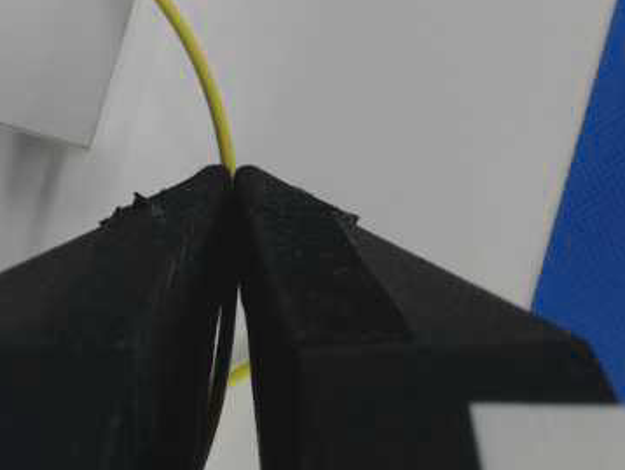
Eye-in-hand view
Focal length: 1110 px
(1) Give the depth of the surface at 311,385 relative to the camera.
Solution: About 0.07 m
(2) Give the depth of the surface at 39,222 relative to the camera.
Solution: About 0.20 m
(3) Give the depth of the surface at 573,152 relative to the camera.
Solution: About 0.22 m
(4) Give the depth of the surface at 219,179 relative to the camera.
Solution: About 0.16 m
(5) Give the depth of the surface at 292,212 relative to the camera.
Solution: About 0.13 m
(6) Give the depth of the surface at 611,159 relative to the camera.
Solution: About 0.23 m
